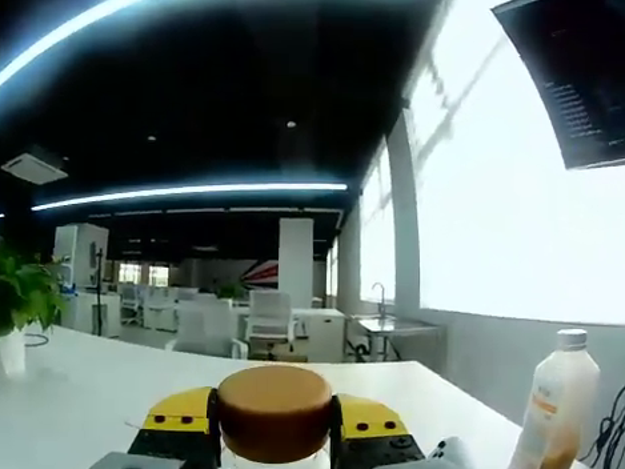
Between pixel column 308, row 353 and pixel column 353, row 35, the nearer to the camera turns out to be pixel column 353, row 35.
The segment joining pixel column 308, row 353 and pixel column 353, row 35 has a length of 3.07 meters.
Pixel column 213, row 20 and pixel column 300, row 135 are 1.69 meters apart.
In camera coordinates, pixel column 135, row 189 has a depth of 3.75 meters.
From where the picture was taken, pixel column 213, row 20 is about 1.56 meters away.
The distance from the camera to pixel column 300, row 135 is 3.08 meters.
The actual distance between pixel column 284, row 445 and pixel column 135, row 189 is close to 4.65 meters.
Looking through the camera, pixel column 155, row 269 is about 4.63 meters away.
